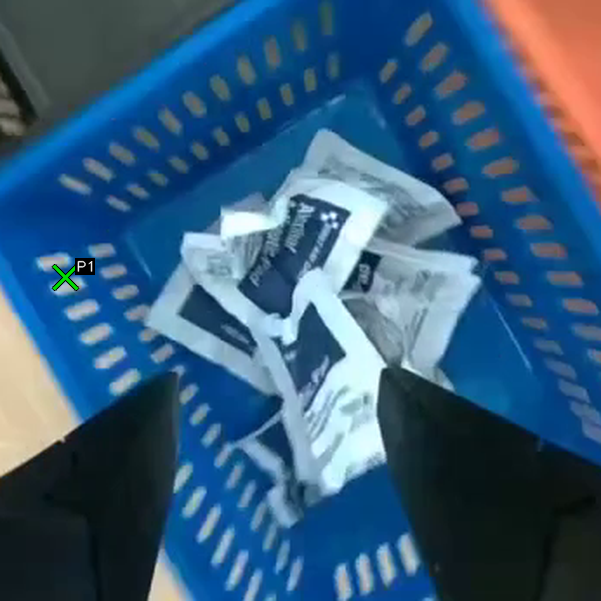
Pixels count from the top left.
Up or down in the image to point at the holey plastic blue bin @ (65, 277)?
up

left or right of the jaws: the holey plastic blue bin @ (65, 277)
left

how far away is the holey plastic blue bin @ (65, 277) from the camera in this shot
about 140 mm

